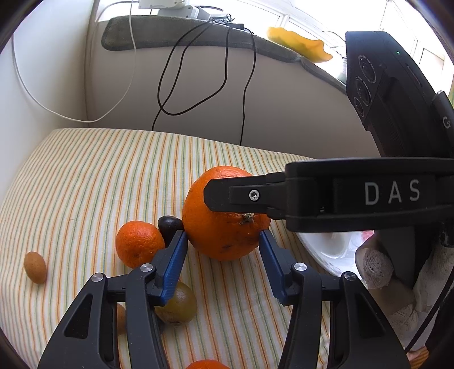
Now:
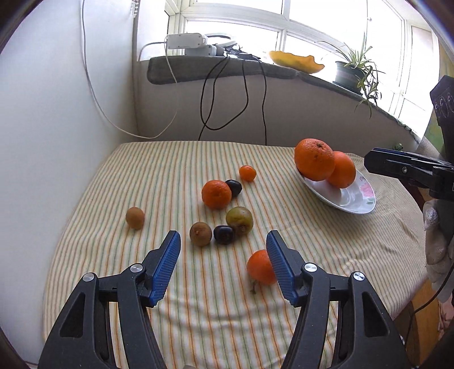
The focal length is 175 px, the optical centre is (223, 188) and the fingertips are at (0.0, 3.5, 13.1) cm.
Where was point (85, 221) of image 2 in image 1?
out of view
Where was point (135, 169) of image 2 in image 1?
[54, 174]
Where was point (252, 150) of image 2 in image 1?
[219, 152]
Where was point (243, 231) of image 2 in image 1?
[177, 326]
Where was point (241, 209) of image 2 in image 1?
[179, 292]
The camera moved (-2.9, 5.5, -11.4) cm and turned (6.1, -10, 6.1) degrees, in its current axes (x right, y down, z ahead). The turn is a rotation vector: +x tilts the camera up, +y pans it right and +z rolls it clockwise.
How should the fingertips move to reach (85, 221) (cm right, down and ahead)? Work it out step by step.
Match in image 1: out of view, so can't triangulate
Estimated depth ≈ 18.9 cm
Right of the camera ≈ -19.9 cm
Down from the camera ≈ 4.7 cm
Offset = (right, down, depth) - fingertips = (-19.9, 4.7, 18.9) - (0.0, 3.5, 13.1) = (-19.9, 1.2, 5.8) cm
Is that point where the fingertips would close? no
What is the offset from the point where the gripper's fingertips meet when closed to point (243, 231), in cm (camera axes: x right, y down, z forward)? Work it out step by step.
Match in image 1: (177, 326)
Lens distortion: too large to triangulate
Estimated depth ≈ 19.4 cm
Right of the camera ≈ 2.3 cm
Down from the camera ≈ 4.9 cm
Offset = (right, down, depth) - fingertips = (2.3, 4.9, 19.4) - (0.0, 3.5, 13.1) = (2.3, 1.4, 6.3) cm
Is that point where the fingertips would close? no
